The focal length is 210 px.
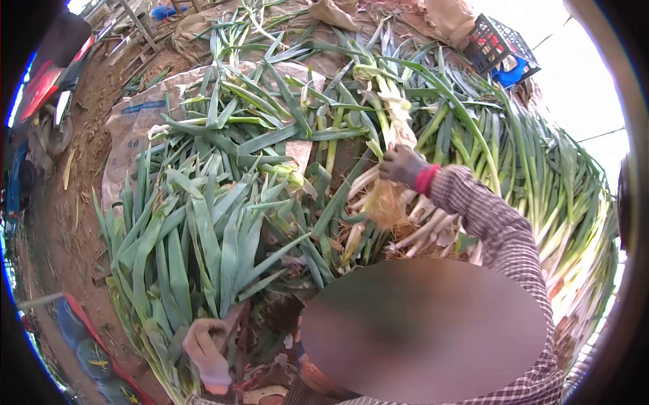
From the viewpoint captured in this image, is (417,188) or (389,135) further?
(389,135)

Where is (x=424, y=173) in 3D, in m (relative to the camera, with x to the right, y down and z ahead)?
(0.225, -0.065, 0.391)

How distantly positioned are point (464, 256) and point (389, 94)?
56.0cm

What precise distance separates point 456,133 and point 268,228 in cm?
69.2

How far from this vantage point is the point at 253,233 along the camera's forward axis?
45.1 cm

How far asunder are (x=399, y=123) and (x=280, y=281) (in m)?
0.611

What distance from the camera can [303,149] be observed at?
2.190 ft

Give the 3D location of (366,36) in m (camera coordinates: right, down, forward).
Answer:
(0.257, -0.877, 0.798)

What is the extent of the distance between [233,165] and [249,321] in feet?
1.822

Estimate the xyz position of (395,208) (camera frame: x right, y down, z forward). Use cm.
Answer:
(17.0, 0.9, 43.1)

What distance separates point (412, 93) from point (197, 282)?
0.874m

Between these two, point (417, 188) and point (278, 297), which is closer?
point (417, 188)

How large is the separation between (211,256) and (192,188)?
138 millimetres

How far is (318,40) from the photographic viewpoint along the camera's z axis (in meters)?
0.723

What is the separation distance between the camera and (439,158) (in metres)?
0.545

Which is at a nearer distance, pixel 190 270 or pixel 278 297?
pixel 190 270

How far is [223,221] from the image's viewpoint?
450mm

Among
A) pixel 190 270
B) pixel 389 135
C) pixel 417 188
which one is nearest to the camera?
pixel 190 270

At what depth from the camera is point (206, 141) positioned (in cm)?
56.5

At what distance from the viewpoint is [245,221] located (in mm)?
416

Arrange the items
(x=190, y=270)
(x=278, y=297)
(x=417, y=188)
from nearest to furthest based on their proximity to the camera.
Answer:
(x=190, y=270) < (x=417, y=188) < (x=278, y=297)

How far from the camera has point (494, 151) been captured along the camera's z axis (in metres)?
0.459

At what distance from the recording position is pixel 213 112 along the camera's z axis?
0.535 meters
